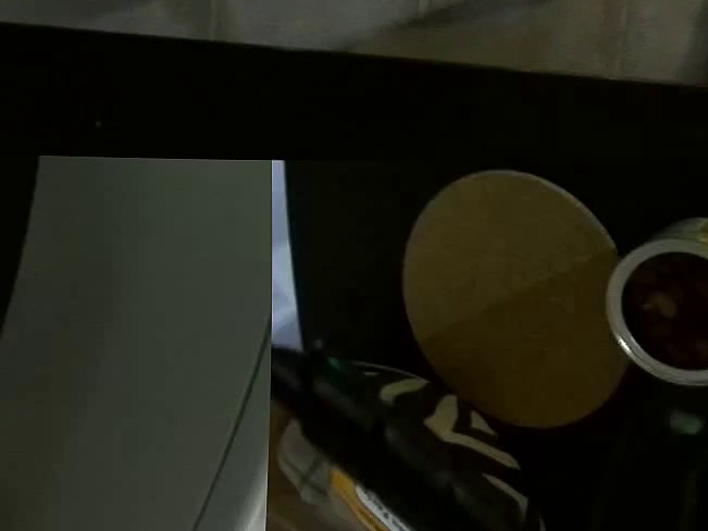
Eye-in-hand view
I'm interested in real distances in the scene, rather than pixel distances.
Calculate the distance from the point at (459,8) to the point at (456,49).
6.0cm.

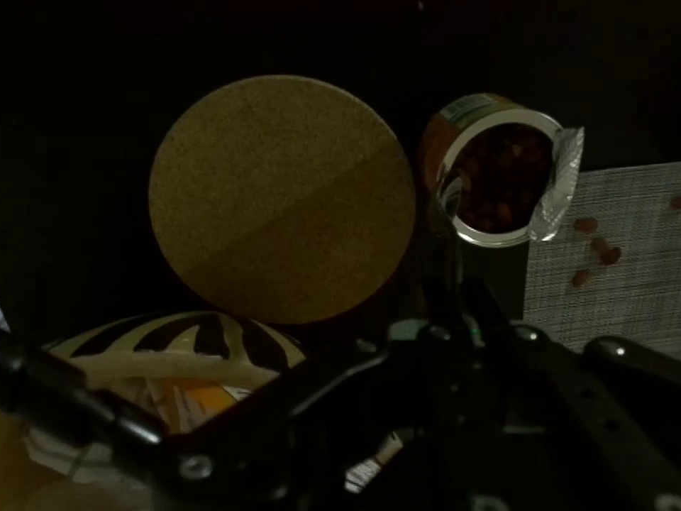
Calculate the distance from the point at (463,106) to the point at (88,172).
24.4cm.

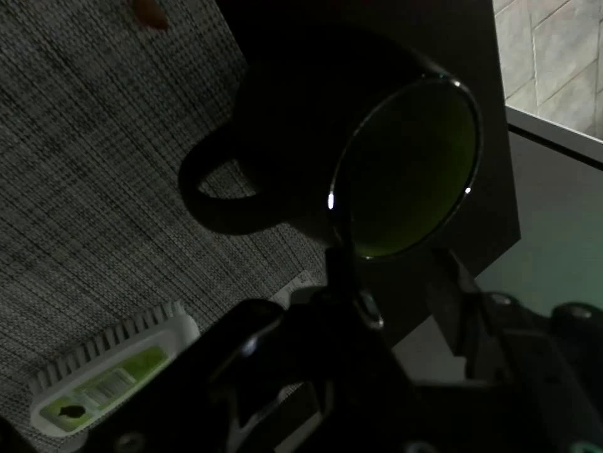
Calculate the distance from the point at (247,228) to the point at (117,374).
15.0cm.

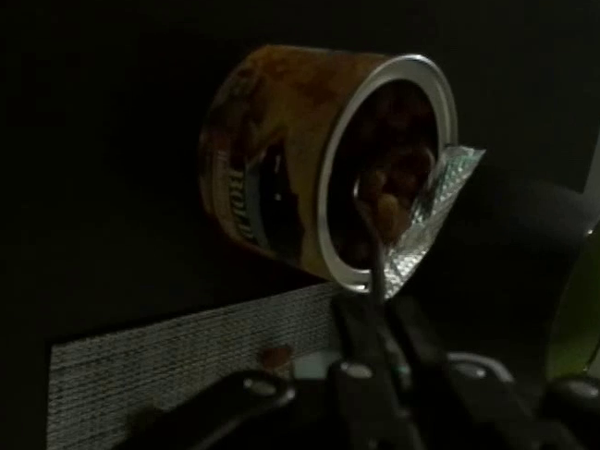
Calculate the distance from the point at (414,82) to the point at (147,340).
13.4cm.

